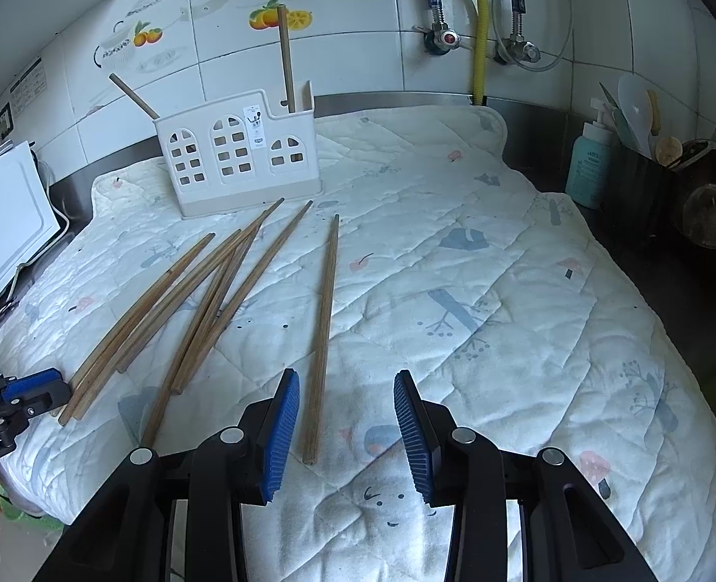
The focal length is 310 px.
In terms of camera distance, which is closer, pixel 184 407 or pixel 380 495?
pixel 380 495

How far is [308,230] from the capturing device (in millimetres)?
293

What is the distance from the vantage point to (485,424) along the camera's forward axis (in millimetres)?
132

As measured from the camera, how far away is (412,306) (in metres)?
0.20

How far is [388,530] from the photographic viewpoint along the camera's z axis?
9.8 centimetres

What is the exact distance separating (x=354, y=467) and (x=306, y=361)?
0.07 m

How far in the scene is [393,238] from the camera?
27.1cm

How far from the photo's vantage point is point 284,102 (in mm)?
334

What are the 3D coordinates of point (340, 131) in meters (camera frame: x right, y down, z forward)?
(-0.025, -0.246, 0.432)

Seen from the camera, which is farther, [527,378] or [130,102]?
[130,102]

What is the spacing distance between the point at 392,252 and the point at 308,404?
146mm

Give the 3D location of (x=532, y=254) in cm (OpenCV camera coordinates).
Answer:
(15.2, -3.2, 23.7)

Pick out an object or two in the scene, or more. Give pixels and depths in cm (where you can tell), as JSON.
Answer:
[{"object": "lone chopstick", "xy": [322, 320], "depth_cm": 19.1}, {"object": "teal bottle", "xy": [588, 164], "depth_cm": 31.1}, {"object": "chopsticks", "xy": [204, 305], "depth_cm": 21.1}, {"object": "black utensil pot", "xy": [641, 180]}]

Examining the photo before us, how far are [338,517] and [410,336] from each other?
11.0cm

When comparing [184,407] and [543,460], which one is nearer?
[543,460]

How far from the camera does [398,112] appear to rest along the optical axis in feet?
1.36

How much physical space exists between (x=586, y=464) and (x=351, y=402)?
0.13 m

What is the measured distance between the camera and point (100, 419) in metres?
0.14
